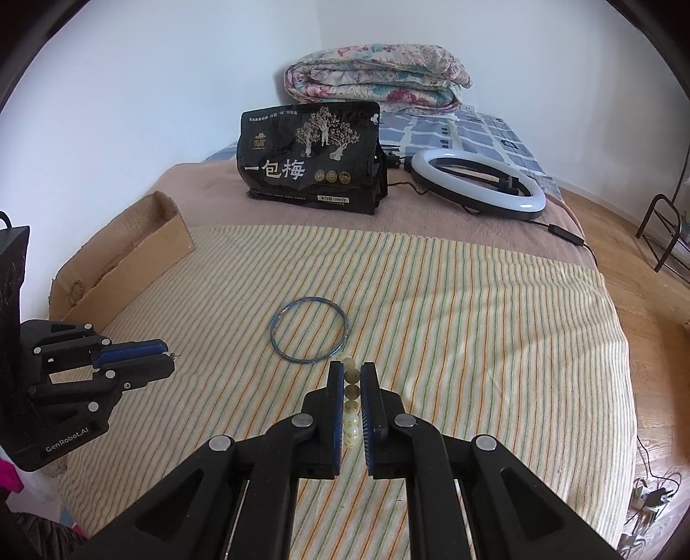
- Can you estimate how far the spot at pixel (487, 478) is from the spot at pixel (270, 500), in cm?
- They're about 5.0cm apart.
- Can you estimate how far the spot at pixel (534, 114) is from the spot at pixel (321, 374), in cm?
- They're about 163.7cm apart.
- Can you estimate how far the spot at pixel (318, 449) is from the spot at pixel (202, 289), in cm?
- They're about 26.9cm apart.
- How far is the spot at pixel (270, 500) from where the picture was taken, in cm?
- The spot at pixel (270, 500) sits about 4.2cm away.
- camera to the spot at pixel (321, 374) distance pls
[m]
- 0.206m.
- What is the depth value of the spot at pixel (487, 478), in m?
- I'd estimate 0.046m.
